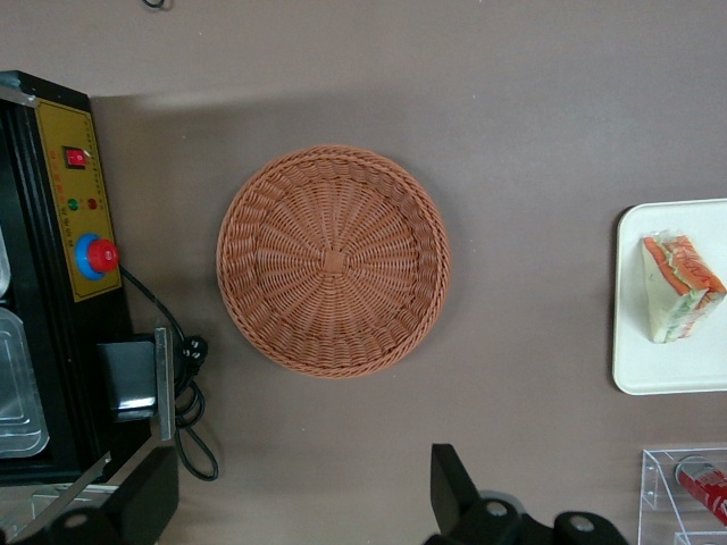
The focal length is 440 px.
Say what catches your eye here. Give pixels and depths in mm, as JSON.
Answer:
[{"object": "tray", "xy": [636, 363], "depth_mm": 604}]

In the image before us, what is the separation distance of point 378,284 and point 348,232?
8.0 centimetres

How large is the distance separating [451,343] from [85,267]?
471mm

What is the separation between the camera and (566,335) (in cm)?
60.6

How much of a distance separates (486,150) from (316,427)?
453 mm

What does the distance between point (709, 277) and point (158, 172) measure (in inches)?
26.94

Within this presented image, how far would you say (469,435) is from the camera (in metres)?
0.64

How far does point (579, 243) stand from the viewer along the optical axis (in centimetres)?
58.3

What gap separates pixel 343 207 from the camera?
0.57 meters

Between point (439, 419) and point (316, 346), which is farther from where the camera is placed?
point (439, 419)

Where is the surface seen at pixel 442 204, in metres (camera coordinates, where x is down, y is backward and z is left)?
(-0.097, -0.580, -0.100)

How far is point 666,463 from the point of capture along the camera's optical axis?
63.1cm

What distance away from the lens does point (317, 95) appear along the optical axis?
0.56 metres

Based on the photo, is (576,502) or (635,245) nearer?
(635,245)

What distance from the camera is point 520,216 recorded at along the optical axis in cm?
57.9

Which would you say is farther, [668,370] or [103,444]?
[668,370]

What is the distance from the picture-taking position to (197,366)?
607 millimetres

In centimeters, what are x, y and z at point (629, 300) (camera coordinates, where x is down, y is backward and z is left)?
(3.0, -58.8, -35.4)
